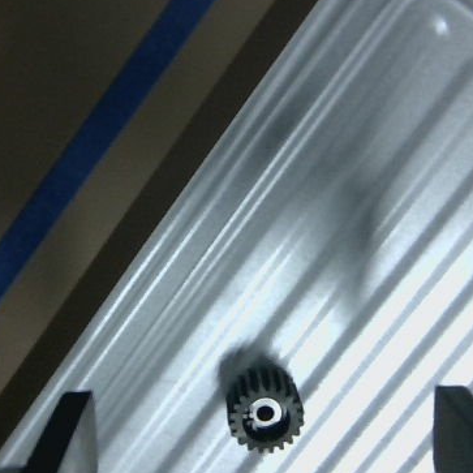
Operator: The ribbed metal tray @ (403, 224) left of the gripper? Return a boolean.
Robot: false
